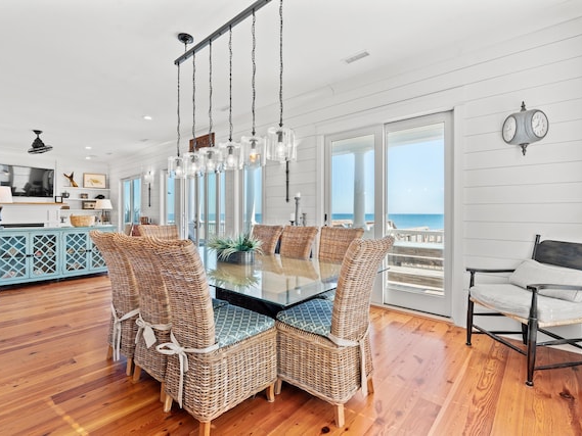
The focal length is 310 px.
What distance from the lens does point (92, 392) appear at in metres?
1.96

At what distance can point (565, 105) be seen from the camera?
7.89 ft

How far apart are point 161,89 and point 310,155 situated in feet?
6.85

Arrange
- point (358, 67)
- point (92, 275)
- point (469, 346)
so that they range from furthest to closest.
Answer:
point (92, 275) → point (358, 67) → point (469, 346)

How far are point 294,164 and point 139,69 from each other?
2.12 metres

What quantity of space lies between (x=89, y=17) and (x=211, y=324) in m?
2.64

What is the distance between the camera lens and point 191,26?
8.61 ft

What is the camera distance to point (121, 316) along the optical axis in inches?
87.1

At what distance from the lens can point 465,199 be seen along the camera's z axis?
2.89 m

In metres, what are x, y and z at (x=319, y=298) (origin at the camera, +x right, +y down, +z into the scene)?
(0.21, 0.59, 2.28)

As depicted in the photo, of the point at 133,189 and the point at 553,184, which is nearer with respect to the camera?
the point at 553,184

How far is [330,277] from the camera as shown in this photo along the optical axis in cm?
202

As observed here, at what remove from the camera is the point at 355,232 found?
2.74 m

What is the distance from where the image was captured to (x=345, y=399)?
163cm

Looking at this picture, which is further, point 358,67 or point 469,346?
point 358,67

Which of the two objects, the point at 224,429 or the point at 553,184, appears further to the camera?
the point at 553,184

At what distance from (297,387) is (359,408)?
0.39m

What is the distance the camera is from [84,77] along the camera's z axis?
3641mm

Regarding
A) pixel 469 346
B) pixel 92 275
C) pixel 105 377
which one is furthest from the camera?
pixel 92 275

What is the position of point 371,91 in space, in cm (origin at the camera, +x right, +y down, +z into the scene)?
(93, -146, 356)

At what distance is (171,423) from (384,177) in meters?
2.94

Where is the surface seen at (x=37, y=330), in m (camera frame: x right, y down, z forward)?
(-2.38, 1.06, 3.00)

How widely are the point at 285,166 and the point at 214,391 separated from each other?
3337 millimetres
